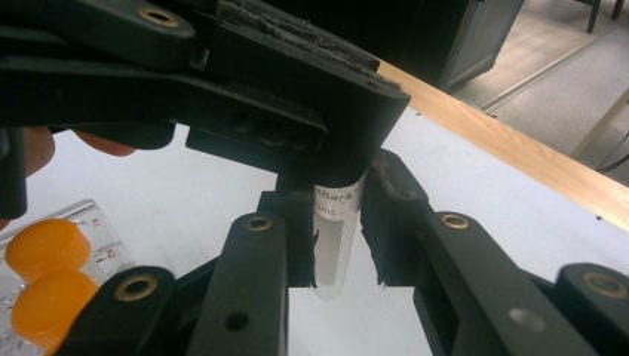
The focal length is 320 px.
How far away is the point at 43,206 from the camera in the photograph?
25.9 centimetres

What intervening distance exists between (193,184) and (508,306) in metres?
0.27

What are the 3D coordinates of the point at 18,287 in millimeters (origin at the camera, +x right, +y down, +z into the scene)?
(-137, 51, 149)

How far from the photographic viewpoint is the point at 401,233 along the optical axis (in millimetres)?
85

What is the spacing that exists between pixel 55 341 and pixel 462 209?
28.4cm

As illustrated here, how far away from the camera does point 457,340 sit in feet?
0.21

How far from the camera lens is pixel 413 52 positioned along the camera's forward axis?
1316 millimetres

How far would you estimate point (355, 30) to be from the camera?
136.2cm

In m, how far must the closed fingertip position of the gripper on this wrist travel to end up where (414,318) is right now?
0.15

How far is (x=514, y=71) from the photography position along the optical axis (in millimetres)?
1962

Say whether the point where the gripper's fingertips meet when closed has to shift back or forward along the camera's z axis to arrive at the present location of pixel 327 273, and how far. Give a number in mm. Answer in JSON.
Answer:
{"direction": "forward", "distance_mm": 18}

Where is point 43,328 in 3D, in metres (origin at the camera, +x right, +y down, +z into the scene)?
(-0.075, 0.042, 0.089)

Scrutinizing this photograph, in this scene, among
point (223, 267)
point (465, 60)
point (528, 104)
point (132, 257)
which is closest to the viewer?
point (223, 267)

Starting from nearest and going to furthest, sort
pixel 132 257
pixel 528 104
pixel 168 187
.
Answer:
pixel 132 257 → pixel 168 187 → pixel 528 104

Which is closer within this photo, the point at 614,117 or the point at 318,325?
the point at 318,325

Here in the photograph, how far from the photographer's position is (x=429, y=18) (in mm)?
1213

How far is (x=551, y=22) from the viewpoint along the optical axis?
2607 millimetres

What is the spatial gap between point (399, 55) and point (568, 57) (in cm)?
165.8

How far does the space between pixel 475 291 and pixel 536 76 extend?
2395 millimetres

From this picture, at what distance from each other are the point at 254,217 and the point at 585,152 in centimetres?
168.4

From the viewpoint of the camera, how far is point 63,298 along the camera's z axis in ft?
0.31

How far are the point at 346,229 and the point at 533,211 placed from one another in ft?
0.85

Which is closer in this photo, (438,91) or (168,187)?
(168,187)

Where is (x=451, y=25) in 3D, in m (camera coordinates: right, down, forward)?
(0.528, -0.583, 1.230)

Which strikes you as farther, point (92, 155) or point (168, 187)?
point (92, 155)

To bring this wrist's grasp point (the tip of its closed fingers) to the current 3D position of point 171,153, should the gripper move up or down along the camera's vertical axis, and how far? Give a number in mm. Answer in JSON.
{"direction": "up", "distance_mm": 30}

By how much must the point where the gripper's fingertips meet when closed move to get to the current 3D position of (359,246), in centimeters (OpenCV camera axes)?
(2.7, 4.8, 14.3)
